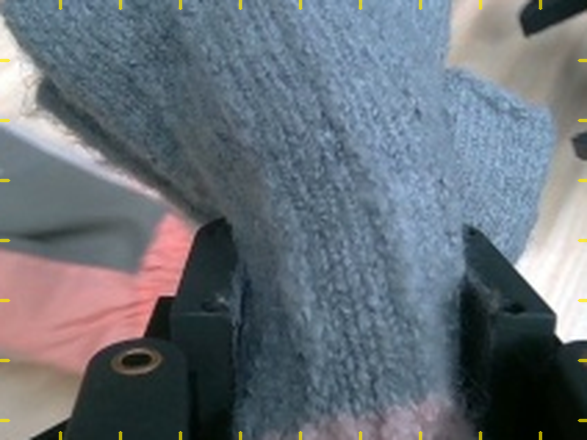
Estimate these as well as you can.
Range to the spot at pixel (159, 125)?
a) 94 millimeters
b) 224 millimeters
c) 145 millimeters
a) 94 millimeters
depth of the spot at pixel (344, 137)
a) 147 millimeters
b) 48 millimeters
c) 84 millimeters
c) 84 millimeters
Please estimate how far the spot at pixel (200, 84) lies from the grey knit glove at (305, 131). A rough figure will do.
18 millimeters.
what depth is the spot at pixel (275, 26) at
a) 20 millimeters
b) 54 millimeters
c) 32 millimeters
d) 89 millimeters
d) 89 millimeters
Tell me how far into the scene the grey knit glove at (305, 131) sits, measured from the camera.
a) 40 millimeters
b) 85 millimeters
b) 85 millimeters
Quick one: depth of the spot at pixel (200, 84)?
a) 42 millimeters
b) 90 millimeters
b) 90 millimeters
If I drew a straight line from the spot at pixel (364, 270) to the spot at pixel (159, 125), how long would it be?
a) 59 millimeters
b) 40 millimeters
b) 40 millimeters
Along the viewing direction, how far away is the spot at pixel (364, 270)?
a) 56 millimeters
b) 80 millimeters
b) 80 millimeters
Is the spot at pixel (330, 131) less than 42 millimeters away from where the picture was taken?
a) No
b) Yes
a) No
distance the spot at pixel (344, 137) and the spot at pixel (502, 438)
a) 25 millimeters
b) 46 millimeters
b) 46 millimeters
